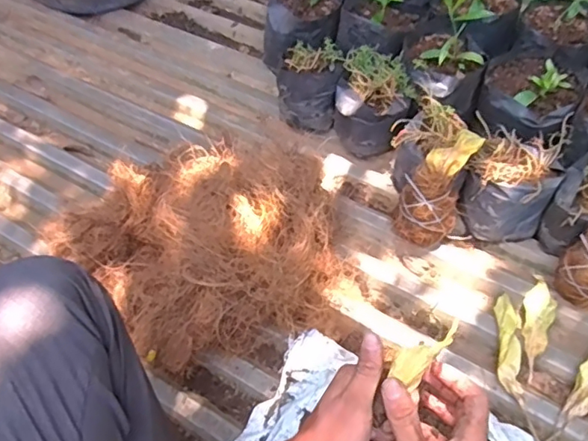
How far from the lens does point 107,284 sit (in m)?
0.757

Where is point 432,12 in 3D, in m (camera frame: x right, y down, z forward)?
(0.262, -0.392, 1.028)

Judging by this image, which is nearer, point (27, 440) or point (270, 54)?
point (27, 440)

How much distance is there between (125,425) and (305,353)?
35.8 centimetres

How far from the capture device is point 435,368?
46.4 centimetres

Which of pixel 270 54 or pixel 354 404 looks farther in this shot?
pixel 270 54

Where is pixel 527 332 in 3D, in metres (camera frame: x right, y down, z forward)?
(0.336, 0.162, 0.789)

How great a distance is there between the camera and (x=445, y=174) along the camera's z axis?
0.794 m

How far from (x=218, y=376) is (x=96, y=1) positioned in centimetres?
90.6

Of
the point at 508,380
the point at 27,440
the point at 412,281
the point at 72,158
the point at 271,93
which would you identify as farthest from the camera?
the point at 271,93

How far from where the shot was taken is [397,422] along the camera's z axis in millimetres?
410

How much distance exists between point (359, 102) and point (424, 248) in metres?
0.276

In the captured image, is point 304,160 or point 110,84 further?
point 110,84

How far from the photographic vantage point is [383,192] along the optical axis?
0.955m

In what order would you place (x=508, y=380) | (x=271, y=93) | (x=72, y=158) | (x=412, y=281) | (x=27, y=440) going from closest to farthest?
(x=27, y=440), (x=508, y=380), (x=412, y=281), (x=72, y=158), (x=271, y=93)

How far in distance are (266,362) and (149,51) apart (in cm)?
76.5

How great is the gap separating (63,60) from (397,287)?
869 millimetres

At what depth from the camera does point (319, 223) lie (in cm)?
77.5

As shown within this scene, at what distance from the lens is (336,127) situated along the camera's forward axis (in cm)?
100.3

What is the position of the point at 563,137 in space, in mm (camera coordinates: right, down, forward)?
(425, -130, 864)

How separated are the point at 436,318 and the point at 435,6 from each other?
0.592 metres

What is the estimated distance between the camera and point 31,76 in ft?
3.796

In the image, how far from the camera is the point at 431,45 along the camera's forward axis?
3.222 ft
